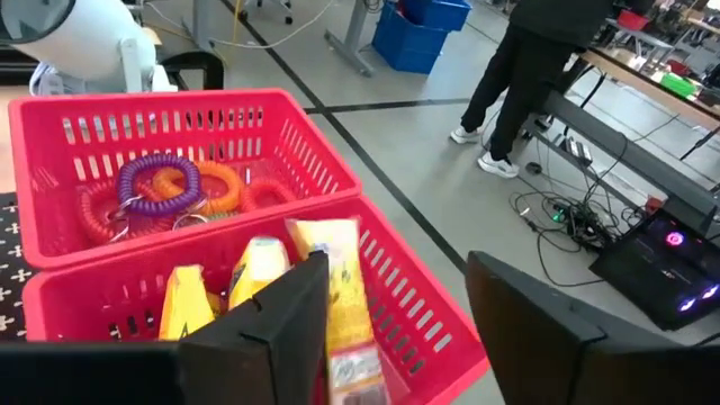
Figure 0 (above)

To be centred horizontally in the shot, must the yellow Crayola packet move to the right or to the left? right
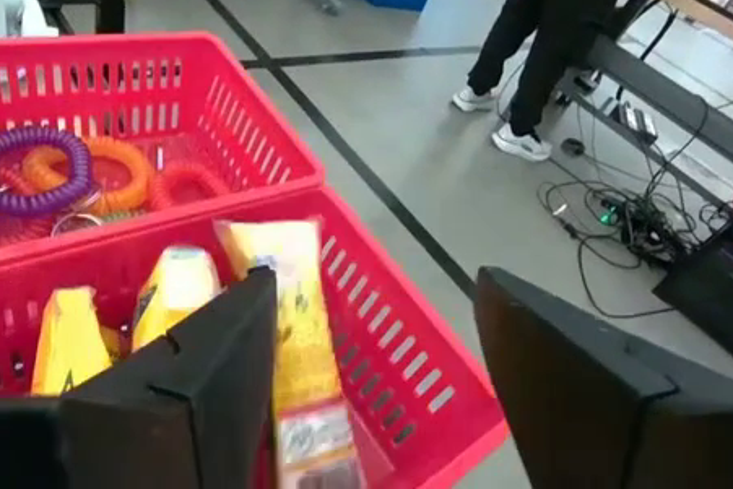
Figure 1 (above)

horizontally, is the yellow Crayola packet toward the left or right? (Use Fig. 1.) left
